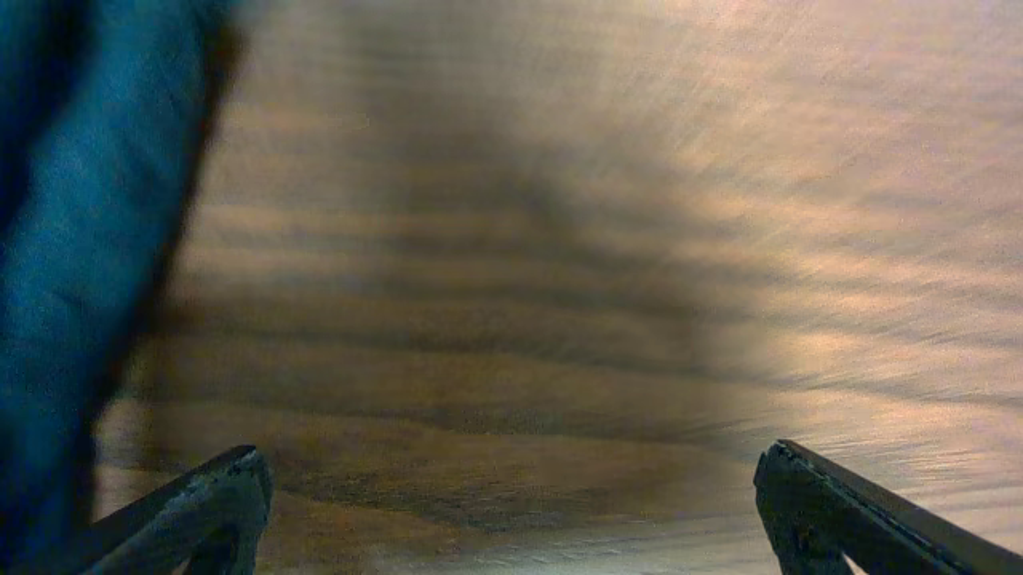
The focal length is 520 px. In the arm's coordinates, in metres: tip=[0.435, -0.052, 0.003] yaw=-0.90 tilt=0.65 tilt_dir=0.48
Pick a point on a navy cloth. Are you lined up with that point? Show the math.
Navy cloth: at (101, 56)
Spot straight below the gripper: (500, 460)
Offset right in the picture ~ -0.086 m
Offset up in the picture ~ 0.083 m
Picture right, in the arm's axes = (cos(yaw), sin(yaw)) = (cos(-0.90), sin(-0.90)) = (0.622, -0.783)
Picture up, in the arm's axes = (-sin(yaw), cos(yaw)) = (0.783, 0.622)
Move = offset right * picture right + offset up * picture up = -0.086 * (0.622, -0.783) + 0.083 * (0.783, 0.622) = (0.011, 0.119) m
Target = tip + move = (0.435, -0.052) + (0.011, 0.119) = (0.446, 0.067) m
Distance to move = sqrt(0.011**2 + 0.119**2) = 0.120 m
Lined up (within 0.02 m)? 0.120 >= 0.02, so no
